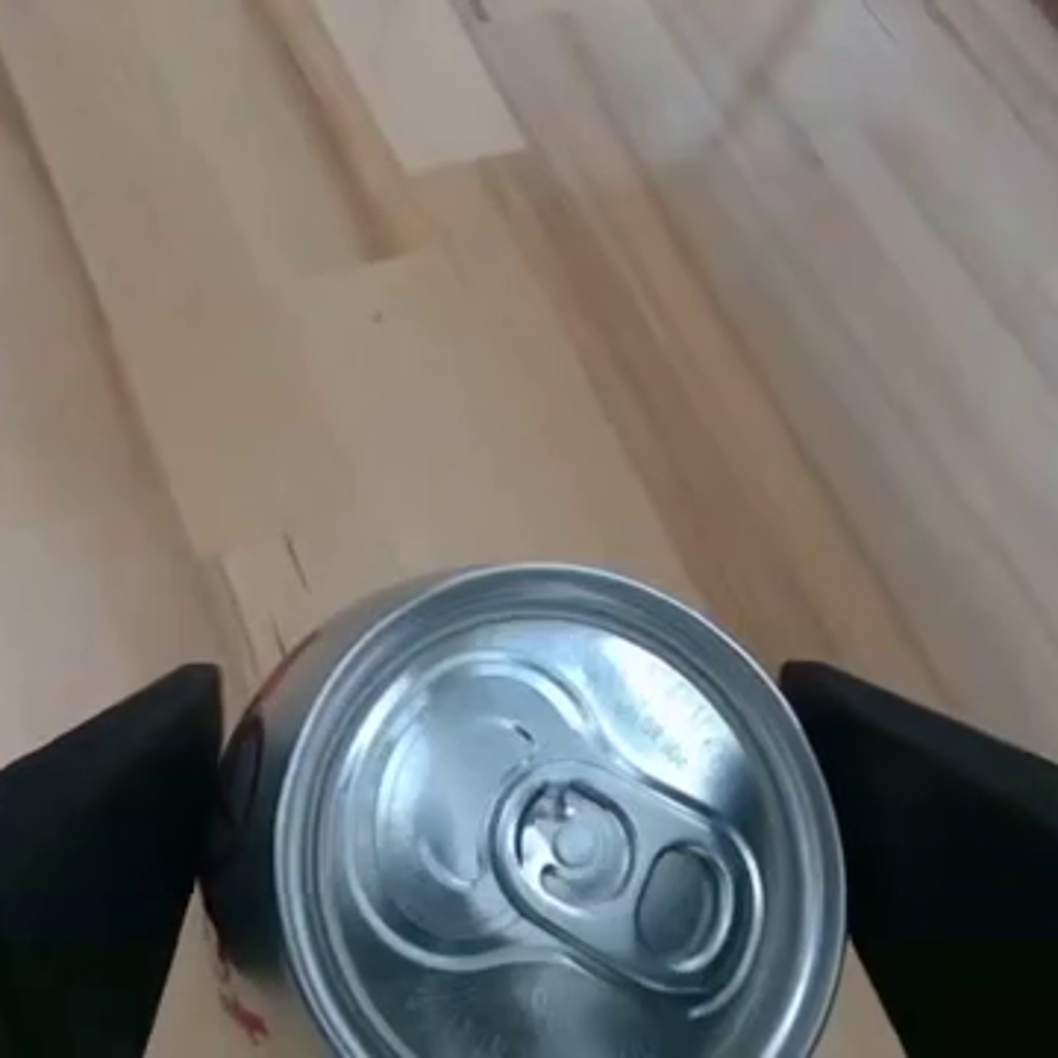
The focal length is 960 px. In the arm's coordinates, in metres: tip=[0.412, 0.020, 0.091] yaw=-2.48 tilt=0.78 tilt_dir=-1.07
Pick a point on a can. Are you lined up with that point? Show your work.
Can: at (524, 841)
Spot straight below the gripper: (515, 698)
Gap right in the image ≈ -0.004 m
Gap up in the image ≈ -0.018 m
Image right, in the arm's axes = (cos(yaw), sin(yaw)) = (cos(-2.48), sin(-2.48)) = (-0.789, -0.614)
Image up, in the arm's axes = (-sin(yaw), cos(yaw)) = (0.614, -0.789)
Move = gap right × image right + gap up × image up = -0.004 × (-0.789, -0.614) + (-0.018) × (0.614, -0.789) = (-0.008, 0.017) m
New position = tip + move = (0.412, 0.020) + (-0.008, 0.017) = (0.404, 0.037) m
Length of the move = √((-0.008)² + 0.017²) = 0.019 m
Lined up (within 0.02 m)? 0.019 < 0.02, so yes
